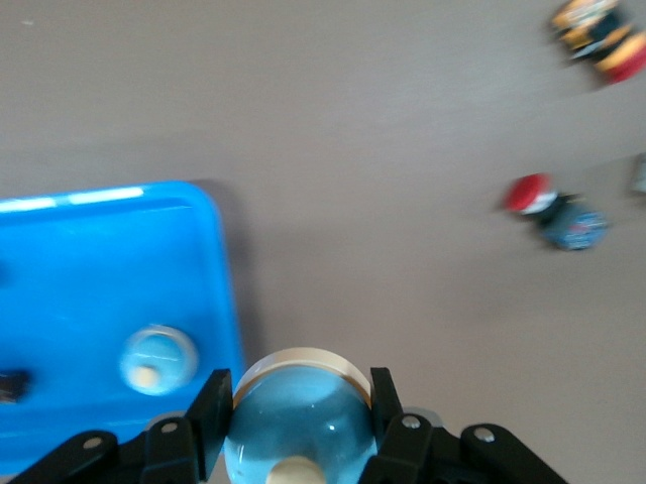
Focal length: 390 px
camera depth of the blue bell at (x=295, y=418) (inches): 5
the blue bell at (x=295, y=418) ↔ point (x=414, y=223) distance (inches): 10
point (x=612, y=427)/point (x=514, y=132) closer to camera: point (x=514, y=132)
range to point (x=312, y=36) (inches): 13
lens-to-point (x=150, y=188) distance (inches): 13
measured depth of point (x=352, y=185) (inches): 14
sensor-to-point (x=471, y=82) distance (inches): 14
real distance point (x=471, y=82) to point (x=312, y=36) (inches): 6
